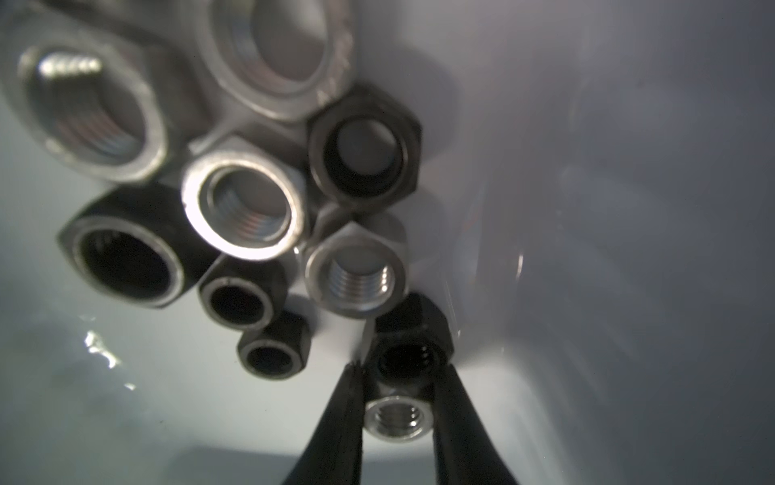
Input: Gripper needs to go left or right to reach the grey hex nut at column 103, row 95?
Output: Left, judging by the image.
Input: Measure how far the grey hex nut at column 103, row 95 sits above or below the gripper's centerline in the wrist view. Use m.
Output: Moving 0.087 m up aligns it.
